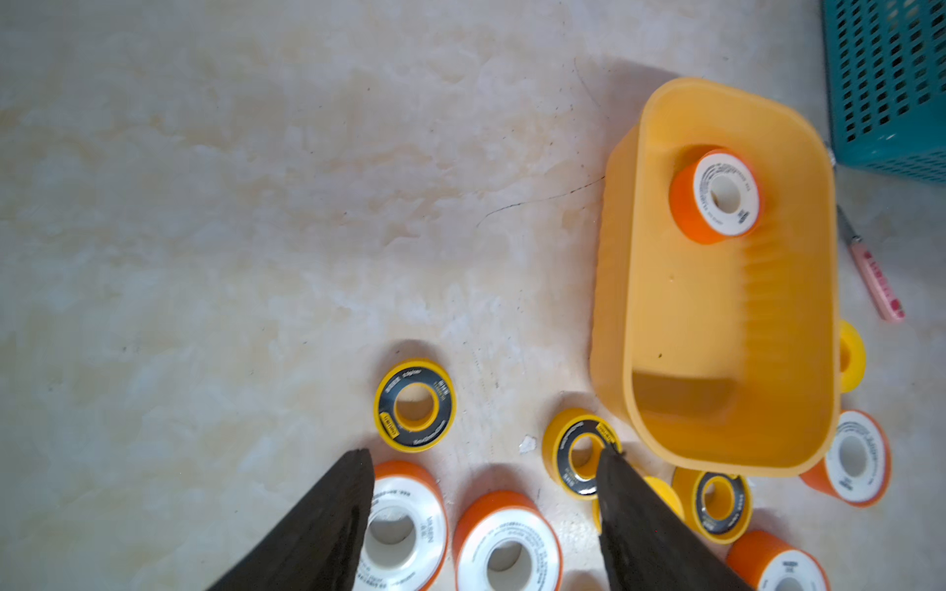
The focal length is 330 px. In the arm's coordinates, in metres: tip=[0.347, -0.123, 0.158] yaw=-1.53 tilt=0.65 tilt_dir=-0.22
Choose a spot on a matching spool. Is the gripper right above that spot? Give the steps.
Matching spool: at (714, 189)
Where the gripper would land: (439, 399)
Gap right in the image: about 0.224 m
Gap up in the image: about 0.151 m
Image right, in the arm's axes = (cos(yaw), sin(yaw)) = (cos(-1.53), sin(-1.53)) = (0.041, -0.999)
Image up, in the arm's axes = (-sin(yaw), cos(yaw)) = (0.999, 0.041)
Move = gap right * image right + gap up * image up = 0.224 * (0.041, -0.999) + 0.151 * (0.999, 0.041) = (0.160, -0.218) m
Target = tip + move = (0.347, -0.123) + (0.160, -0.218) = (0.507, -0.341) m
Length of the move = sqrt(0.160^2 + (-0.218)^2) = 0.270 m
Lined up (within 0.02 m)? 0.270 >= 0.02, so no
